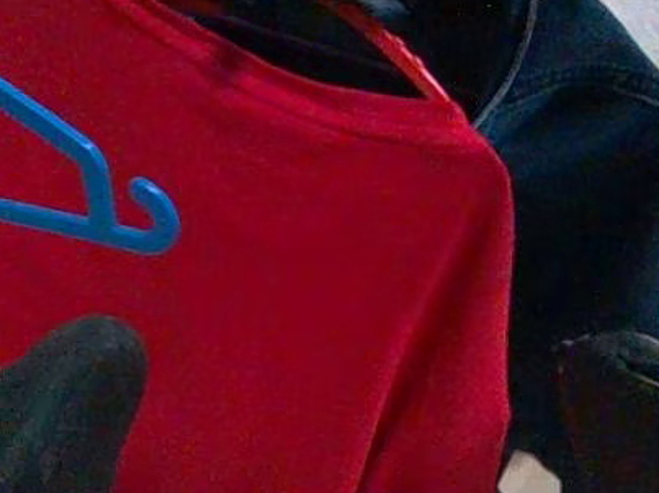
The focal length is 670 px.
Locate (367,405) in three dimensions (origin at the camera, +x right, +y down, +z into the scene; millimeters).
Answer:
(19, 81, 334)

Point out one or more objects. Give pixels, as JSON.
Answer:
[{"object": "red shirt", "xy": [255, 286]}]

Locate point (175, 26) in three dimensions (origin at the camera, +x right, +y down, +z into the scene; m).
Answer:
(-0.063, -0.090, 0.277)

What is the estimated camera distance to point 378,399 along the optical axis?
33.1 centimetres

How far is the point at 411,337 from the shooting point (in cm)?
31.1

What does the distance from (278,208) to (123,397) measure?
0.212 m

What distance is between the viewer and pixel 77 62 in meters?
0.302

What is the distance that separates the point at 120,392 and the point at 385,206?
8.03 inches

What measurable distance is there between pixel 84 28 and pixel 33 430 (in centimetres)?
26.8

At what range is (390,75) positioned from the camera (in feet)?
0.884

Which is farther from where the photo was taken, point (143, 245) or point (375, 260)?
point (375, 260)

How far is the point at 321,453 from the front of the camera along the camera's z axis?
36.2 cm

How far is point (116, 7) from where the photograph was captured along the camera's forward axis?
285 millimetres

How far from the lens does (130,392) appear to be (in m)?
0.091

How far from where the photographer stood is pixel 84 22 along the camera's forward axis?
29.5 cm

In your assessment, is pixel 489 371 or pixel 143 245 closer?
pixel 143 245

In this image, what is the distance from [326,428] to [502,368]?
0.325 feet
